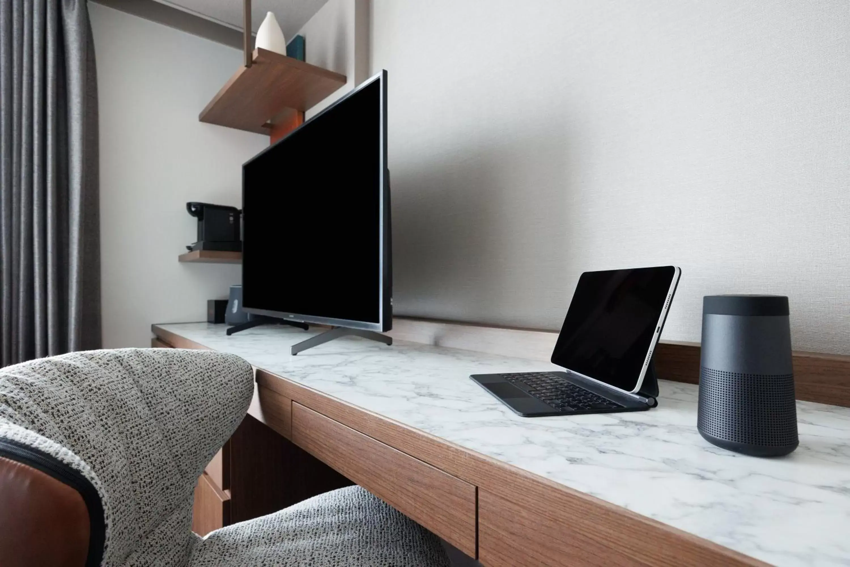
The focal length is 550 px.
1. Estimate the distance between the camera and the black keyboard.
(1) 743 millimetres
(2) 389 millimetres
1
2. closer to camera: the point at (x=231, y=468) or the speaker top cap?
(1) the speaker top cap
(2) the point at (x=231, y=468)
1
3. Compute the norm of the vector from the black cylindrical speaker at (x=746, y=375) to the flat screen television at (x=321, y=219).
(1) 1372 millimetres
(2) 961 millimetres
2
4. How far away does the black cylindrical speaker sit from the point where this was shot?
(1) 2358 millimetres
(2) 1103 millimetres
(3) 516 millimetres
3
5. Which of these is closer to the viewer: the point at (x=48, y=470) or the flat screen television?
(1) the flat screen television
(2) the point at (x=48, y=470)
2
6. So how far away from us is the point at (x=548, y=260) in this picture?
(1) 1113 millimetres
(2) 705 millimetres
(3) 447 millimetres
1
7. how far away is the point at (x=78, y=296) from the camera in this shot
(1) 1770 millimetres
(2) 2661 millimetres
1
